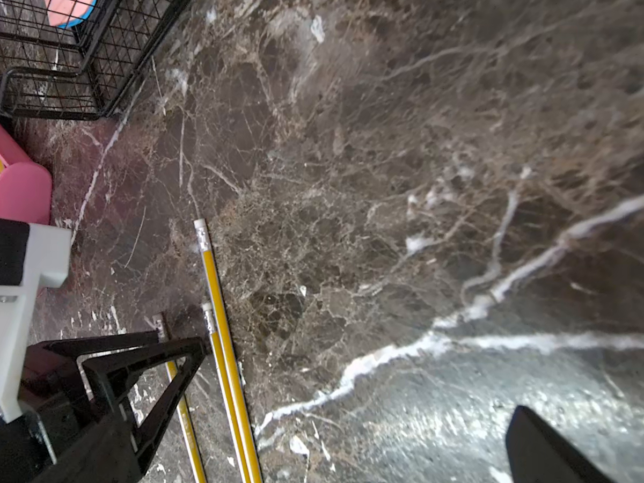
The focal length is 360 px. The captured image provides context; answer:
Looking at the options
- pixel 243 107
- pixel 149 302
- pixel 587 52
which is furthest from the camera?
pixel 149 302

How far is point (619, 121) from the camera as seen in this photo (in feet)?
0.38

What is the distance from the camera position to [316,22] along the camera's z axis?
0.17 m

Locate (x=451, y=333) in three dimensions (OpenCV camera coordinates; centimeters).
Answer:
(5.3, 3.5, 15.4)

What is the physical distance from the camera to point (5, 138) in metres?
0.36

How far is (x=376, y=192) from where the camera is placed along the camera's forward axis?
0.16 m

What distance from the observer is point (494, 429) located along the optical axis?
151 millimetres

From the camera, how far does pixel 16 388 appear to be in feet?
0.56

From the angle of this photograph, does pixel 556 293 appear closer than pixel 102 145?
Yes

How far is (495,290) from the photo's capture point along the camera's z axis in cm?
14.2

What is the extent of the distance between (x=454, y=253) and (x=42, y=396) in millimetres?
210

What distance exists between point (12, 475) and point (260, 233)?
0.524 ft

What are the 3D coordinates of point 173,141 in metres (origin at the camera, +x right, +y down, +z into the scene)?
(-0.102, -0.064, 0.238)

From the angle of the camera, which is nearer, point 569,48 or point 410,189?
point 569,48

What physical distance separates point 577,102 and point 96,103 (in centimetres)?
31.5

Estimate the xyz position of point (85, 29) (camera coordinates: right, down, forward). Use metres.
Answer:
(-0.193, -0.161, 0.276)

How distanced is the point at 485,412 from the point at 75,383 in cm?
20.2

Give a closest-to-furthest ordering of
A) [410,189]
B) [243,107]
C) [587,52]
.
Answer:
[587,52]
[410,189]
[243,107]

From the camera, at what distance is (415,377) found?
0.546 feet

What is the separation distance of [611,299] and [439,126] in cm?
7.8

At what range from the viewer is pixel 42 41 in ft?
0.84

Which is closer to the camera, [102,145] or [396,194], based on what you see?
[396,194]

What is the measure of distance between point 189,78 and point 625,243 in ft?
0.74
